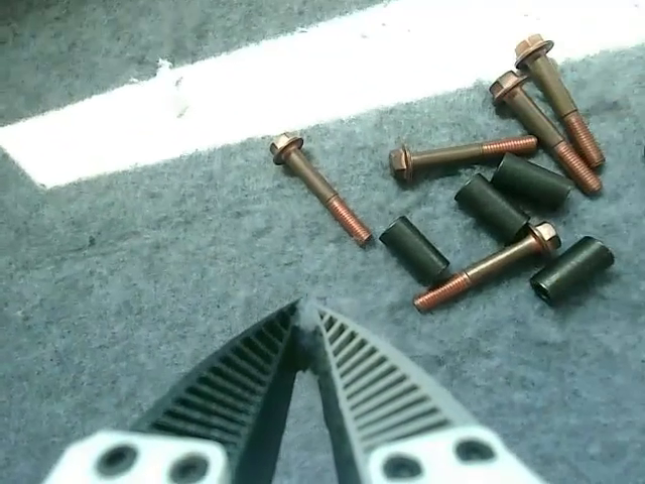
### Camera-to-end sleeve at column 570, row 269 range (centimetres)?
about 21 cm

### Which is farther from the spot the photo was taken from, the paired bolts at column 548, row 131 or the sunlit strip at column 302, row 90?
the sunlit strip

